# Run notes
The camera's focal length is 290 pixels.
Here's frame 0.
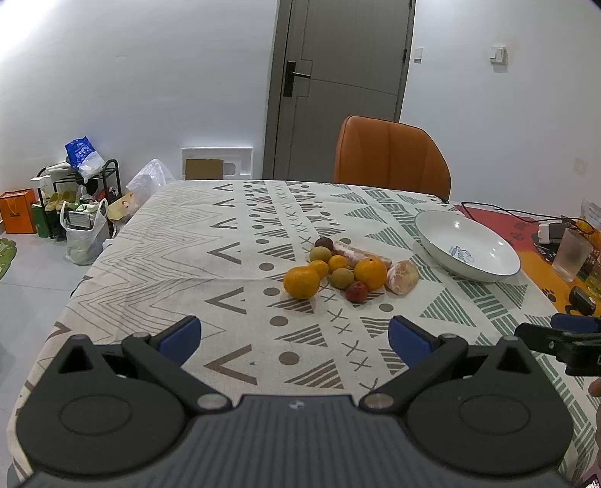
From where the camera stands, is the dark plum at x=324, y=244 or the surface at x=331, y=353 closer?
The surface at x=331, y=353
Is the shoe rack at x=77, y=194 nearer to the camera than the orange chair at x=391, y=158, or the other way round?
The orange chair
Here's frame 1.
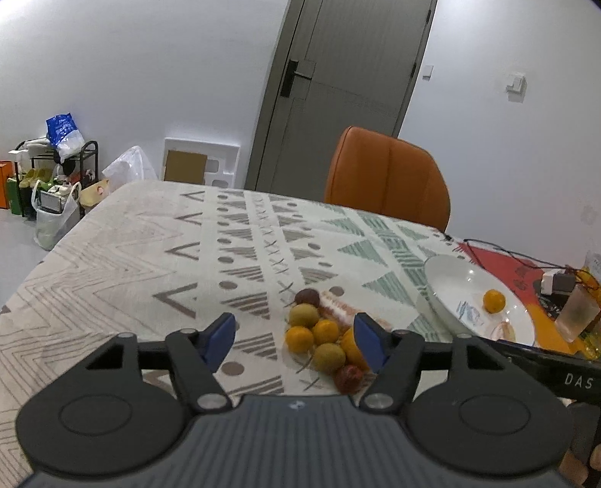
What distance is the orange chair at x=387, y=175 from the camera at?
33.6 in
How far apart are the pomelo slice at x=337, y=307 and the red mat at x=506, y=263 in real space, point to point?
23.8 in
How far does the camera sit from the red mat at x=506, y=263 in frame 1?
24.2 in
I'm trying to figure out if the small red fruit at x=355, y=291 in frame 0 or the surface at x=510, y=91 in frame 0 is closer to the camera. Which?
The small red fruit at x=355, y=291 in frame 0
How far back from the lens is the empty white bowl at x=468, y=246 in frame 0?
18.3 in
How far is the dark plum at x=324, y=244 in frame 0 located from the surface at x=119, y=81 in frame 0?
70.4 in
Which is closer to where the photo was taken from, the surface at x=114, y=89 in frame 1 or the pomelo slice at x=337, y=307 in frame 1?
The pomelo slice at x=337, y=307 in frame 1
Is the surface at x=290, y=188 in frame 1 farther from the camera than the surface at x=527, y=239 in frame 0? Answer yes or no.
Yes
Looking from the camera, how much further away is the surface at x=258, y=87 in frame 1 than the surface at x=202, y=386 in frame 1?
54.1 in
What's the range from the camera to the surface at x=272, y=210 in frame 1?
19.0 in
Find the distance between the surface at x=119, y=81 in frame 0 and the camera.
51.3 in
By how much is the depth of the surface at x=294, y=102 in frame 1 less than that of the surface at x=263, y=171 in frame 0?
11.3 in
